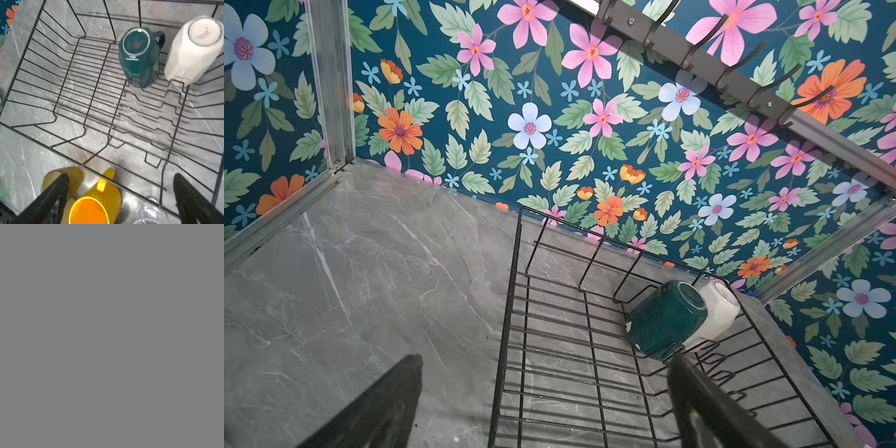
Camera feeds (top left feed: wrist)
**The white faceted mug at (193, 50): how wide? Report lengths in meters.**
0.072 meters

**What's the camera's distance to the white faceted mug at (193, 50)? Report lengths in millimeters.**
192 millimeters

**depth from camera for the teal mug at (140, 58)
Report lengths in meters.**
0.207 meters

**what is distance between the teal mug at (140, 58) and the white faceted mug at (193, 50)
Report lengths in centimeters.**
8.0 centimeters

